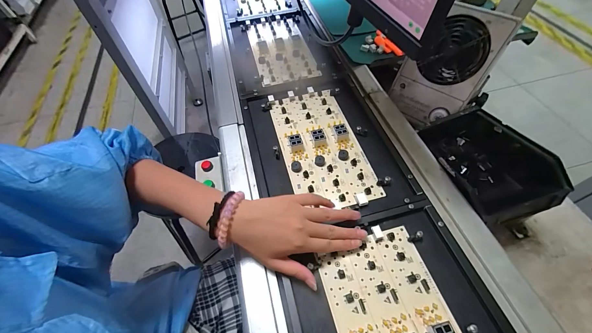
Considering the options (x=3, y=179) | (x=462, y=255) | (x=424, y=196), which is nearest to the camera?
(x=3, y=179)

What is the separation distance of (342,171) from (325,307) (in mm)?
198

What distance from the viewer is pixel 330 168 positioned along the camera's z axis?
0.42m

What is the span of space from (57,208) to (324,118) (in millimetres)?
397

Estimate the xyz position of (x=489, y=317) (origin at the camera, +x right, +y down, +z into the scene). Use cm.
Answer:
(21.8, 17.0, 28.8)

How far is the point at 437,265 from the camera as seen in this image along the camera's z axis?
330mm

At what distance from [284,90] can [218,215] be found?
1.045 ft

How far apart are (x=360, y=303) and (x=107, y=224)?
0.32m

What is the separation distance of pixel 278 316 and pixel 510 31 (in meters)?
0.54

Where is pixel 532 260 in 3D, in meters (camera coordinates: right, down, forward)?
(0.387, 0.154, 0.420)

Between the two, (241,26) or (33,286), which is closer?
(33,286)

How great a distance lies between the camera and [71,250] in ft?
0.91

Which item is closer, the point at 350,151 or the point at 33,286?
the point at 33,286

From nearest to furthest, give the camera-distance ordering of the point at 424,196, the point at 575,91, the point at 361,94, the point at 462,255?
the point at 462,255, the point at 424,196, the point at 361,94, the point at 575,91

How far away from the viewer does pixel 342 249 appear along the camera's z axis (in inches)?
12.86

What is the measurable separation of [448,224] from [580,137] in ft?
5.98

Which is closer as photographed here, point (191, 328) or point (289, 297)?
point (289, 297)

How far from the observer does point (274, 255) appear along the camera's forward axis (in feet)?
0.98

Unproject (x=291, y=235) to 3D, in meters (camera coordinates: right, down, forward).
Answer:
(-0.005, 0.079, 0.293)

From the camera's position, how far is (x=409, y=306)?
0.30 metres

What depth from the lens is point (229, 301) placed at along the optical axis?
0.50 m

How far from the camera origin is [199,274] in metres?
0.54

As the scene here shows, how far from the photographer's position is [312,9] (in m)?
0.73
